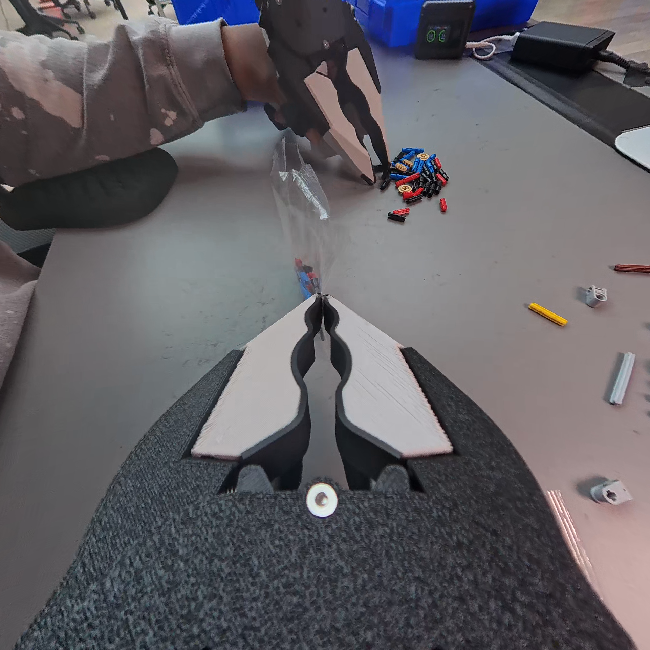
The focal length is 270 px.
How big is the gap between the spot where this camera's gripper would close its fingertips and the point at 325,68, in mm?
249

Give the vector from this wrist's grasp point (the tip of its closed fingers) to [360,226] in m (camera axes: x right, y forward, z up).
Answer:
(0.033, 0.099, 0.076)

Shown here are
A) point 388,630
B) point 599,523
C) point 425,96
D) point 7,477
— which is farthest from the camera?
point 425,96

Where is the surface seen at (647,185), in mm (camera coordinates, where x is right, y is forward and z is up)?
(298, 253, 129)

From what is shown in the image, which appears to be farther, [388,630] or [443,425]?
[443,425]

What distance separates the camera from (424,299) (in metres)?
0.21

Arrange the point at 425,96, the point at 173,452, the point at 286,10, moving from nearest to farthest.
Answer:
the point at 173,452, the point at 286,10, the point at 425,96

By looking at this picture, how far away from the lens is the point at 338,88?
0.26 metres

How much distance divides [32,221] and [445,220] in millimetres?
407

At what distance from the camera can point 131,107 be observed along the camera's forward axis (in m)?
0.26

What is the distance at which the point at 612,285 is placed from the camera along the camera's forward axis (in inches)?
7.91

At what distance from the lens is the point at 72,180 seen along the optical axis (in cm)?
28.4

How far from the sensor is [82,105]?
0.25 m

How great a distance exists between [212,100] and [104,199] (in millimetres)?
147

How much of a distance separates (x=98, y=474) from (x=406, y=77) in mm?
579

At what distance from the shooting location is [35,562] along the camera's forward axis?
0.14m

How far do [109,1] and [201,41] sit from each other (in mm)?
5540

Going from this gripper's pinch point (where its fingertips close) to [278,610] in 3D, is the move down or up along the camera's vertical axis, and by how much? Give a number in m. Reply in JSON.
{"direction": "down", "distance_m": 0.056}

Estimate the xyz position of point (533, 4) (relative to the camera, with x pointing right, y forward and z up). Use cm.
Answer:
(35.6, 46.5, 54.7)

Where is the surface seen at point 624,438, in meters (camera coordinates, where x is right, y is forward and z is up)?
(0.166, 0.151, -0.063)

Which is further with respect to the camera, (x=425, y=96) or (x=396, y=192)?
(x=425, y=96)

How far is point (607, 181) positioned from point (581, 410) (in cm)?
24.2

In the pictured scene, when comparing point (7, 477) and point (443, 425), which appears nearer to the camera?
point (443, 425)

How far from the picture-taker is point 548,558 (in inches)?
1.88

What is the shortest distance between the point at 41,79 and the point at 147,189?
10.9 centimetres

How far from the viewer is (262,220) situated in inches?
10.44

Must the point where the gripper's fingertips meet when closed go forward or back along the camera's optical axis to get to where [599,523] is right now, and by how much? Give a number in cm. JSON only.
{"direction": "back", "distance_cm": 2.0}
